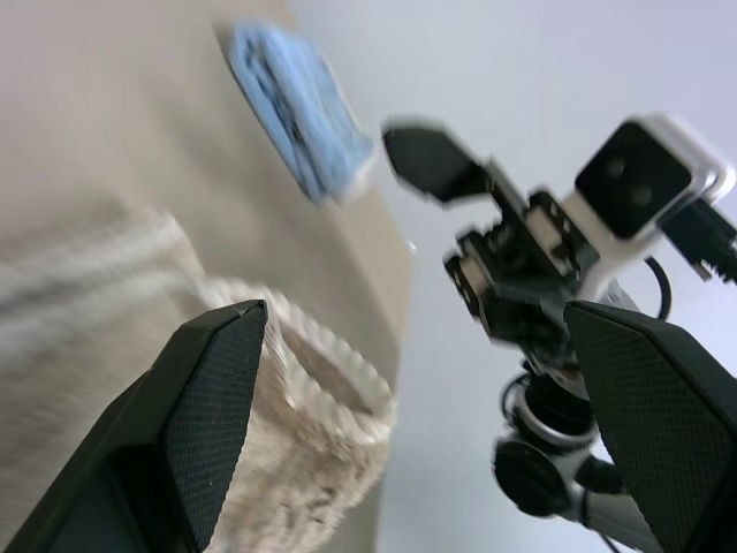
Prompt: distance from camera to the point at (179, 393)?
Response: 0.064 m.

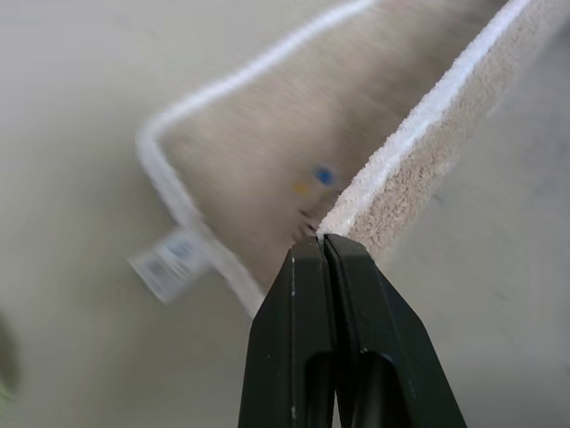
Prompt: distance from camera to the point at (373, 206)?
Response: 0.112 m.

